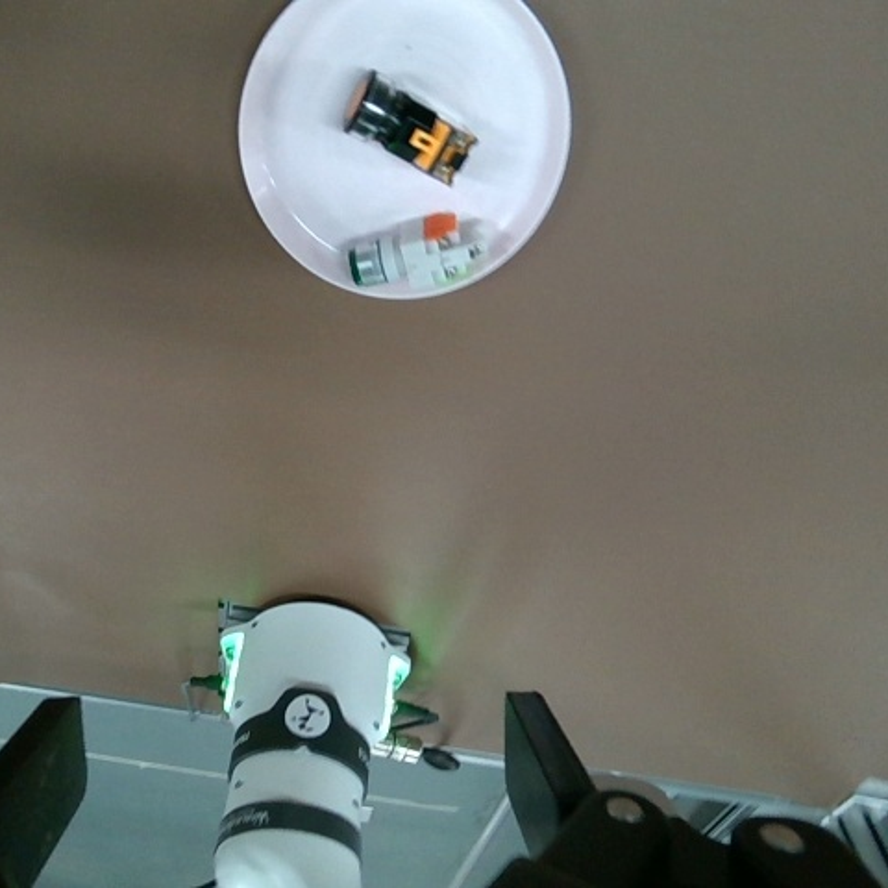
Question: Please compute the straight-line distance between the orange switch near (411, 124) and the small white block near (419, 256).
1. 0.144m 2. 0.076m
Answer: 2.

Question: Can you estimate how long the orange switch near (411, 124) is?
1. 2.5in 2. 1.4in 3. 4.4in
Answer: 1.

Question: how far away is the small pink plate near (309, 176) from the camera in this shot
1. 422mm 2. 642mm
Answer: 1.

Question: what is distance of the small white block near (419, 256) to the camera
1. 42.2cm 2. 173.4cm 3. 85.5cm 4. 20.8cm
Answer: 1.

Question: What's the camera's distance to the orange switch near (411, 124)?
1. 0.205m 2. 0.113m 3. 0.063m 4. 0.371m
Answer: 4.

